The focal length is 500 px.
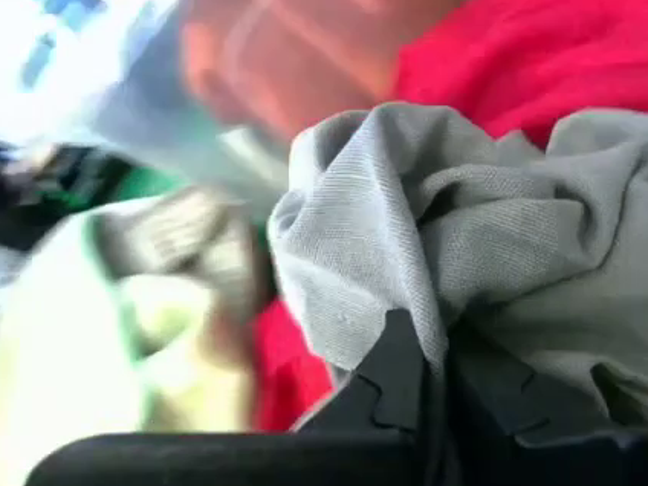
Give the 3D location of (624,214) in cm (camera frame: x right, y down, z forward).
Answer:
(6.2, -0.6, 9.5)

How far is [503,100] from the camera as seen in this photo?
199 mm

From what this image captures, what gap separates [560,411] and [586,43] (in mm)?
180

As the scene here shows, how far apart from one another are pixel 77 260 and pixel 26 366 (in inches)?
2.47

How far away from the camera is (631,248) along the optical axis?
3.64 inches

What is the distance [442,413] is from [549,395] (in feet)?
0.072

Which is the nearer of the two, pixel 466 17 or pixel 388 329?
pixel 388 329

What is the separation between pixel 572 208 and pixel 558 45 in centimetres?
13.5

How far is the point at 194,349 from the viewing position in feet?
0.774

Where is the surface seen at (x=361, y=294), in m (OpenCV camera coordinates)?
(0.008, 0.010, 0.101)

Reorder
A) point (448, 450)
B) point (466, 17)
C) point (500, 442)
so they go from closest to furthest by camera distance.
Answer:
1. point (500, 442)
2. point (448, 450)
3. point (466, 17)

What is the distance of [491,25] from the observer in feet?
0.699

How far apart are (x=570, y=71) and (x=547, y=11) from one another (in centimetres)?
3.2

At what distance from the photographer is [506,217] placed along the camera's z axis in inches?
3.60

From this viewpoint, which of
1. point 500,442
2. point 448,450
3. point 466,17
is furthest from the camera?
point 466,17

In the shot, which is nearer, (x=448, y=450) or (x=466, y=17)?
(x=448, y=450)

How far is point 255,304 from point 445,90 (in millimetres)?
139

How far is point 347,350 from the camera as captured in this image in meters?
0.105

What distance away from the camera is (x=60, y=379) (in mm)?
271

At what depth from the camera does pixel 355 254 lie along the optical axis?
10.1 centimetres

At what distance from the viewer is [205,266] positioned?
27.4 centimetres

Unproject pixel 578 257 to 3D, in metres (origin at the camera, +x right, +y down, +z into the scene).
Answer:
(0.050, 0.003, 0.092)

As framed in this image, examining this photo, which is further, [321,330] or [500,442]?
[321,330]
